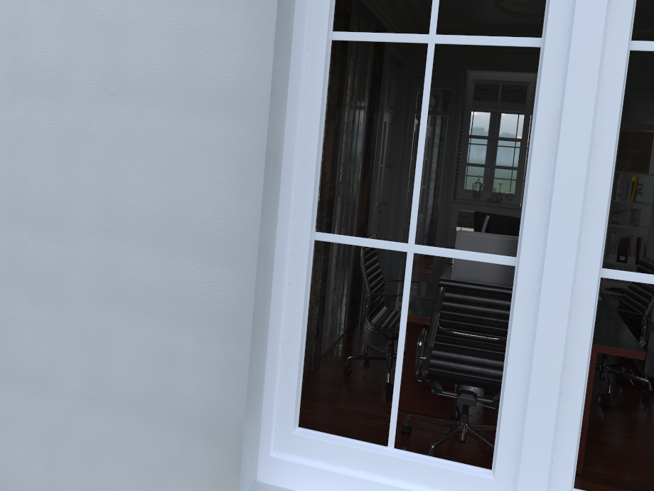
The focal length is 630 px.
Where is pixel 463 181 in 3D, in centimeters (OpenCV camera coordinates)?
(161, -76, 740)

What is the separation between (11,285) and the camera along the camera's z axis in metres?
2.19

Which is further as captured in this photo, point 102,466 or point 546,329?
point 102,466

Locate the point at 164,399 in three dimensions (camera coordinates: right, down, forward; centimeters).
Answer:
(-53, 50, 207)

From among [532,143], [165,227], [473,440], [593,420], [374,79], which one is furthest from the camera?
[374,79]

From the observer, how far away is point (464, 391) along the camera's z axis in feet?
11.9

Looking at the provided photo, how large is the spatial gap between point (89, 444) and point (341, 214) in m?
3.24

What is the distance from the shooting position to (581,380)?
158 cm

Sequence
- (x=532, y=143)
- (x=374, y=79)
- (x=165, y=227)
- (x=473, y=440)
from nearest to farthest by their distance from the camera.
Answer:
(x=532, y=143) → (x=165, y=227) → (x=473, y=440) → (x=374, y=79)

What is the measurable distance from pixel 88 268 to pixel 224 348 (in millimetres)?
543

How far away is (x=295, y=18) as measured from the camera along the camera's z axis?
1654 mm

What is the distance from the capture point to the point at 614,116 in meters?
1.48

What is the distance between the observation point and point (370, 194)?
5.89 meters

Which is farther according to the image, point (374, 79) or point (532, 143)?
point (374, 79)

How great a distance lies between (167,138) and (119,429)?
982 millimetres

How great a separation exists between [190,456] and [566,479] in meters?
1.13

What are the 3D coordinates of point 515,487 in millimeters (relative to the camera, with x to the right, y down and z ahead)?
(480, 614, 1652)

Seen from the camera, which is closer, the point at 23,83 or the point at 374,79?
the point at 23,83

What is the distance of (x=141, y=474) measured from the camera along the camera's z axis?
2.13 meters

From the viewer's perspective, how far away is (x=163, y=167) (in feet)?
6.46

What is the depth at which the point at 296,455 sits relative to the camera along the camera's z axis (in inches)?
71.7

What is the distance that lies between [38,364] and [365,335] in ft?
12.7

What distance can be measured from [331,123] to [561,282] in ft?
10.2
